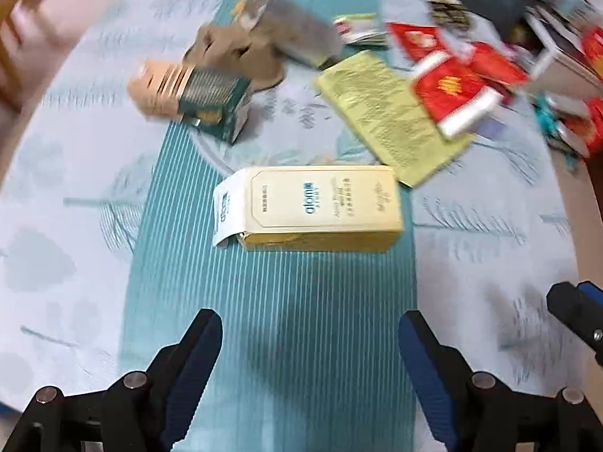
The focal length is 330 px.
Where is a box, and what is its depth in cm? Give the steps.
Position in the image: (336, 206)
Opposite edges: (213, 207), (400, 209)
Apparent size = √((400 - 213)² + (209 - 207)²) = 187 px
Physical size ≈ 14.0 cm
Depth = focal length · physical size / apparent size = 330 · 14.0 / 187 = 24.7 cm
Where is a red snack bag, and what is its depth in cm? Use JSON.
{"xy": [455, 95], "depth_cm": 28.4}
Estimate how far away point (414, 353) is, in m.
0.10
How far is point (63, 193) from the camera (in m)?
0.24
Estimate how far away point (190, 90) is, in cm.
24.2
